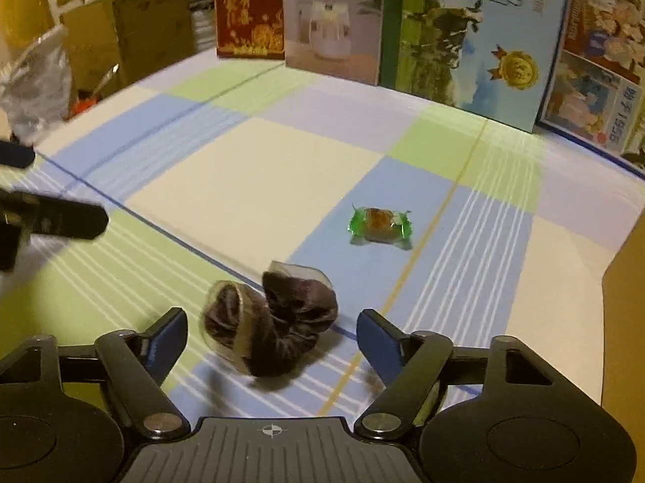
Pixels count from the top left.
In the picture, if the candy near (x=370, y=224) slid a little to the right, would the sideways gap between the candy near (x=370, y=224) and the brown velvet scrunchie widen?
A. no B. yes
B.
In a list sorted by increasing x-coordinate, would an object exactly at the image centre come after or before the cardboard box near (x=143, y=33)?
A. after B. before
A.
Would a left-to-right scan of this photo reach the brown velvet scrunchie before the candy near (x=370, y=224)?
A. yes B. no
A.
With +z pointing forward from the camera, does the candy near (x=370, y=224) have the lesser z coordinate compared with the brown velvet scrunchie?
A. yes B. no
B.
If a function returns true when its first argument is farther from the camera, does `check(the brown velvet scrunchie, the candy near (x=370, y=224))` return true?
A. yes B. no
B.
